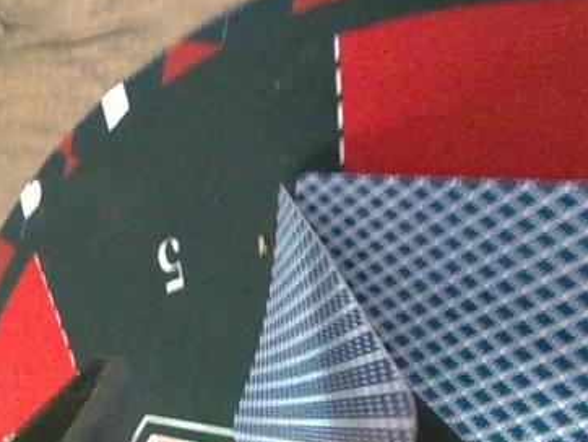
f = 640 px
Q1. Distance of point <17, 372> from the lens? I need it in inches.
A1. About 9.0 inches from the camera.

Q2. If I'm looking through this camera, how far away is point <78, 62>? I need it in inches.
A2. It's 8.2 inches away.

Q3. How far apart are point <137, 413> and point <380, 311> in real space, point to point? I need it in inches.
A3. It's about 3.6 inches.

